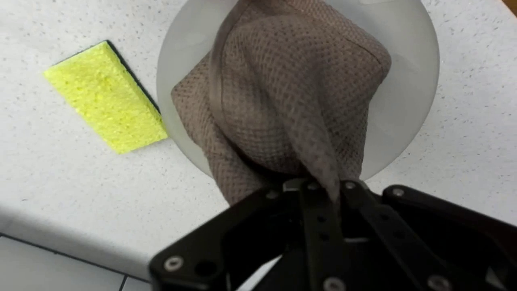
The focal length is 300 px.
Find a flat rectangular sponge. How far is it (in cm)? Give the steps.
Location: (107, 99)
Edges: (74, 55), (141, 147)
Span in pixels = √((141 − 74)² + (147 − 55)²) = 114 px
Actual span ≈ 11.0 cm
Depth = focal length × actual span ÷ span in pixels = 300 × 11.0 ÷ 114 = 28.9 cm
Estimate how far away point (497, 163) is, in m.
0.363
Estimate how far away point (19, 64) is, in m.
0.294
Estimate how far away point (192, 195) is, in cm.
40.9
